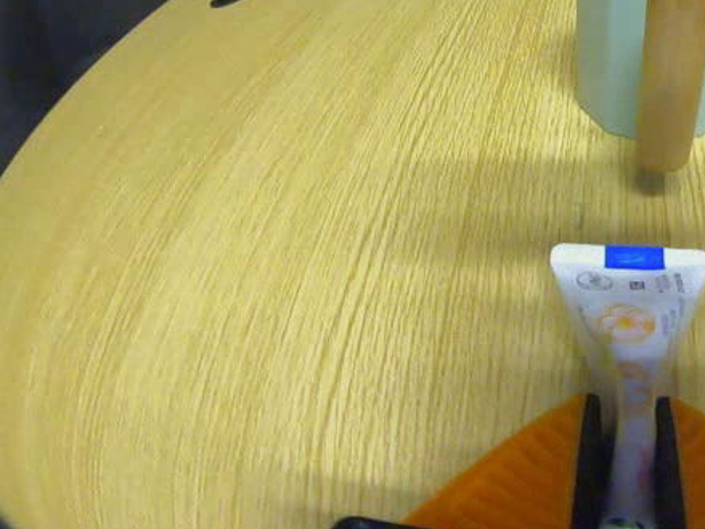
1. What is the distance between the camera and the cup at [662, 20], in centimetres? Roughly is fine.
I'd estimate 11 cm.
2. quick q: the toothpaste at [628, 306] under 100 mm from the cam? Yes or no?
No.
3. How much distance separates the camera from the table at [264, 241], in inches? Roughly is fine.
I'd say 9 in.
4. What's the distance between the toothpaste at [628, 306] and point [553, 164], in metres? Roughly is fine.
About 0.09 m, straight-line.
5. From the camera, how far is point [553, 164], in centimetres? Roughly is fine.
It's roughly 20 cm from the lens.
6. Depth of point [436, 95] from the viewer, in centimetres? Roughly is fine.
The camera is 25 cm from point [436, 95].
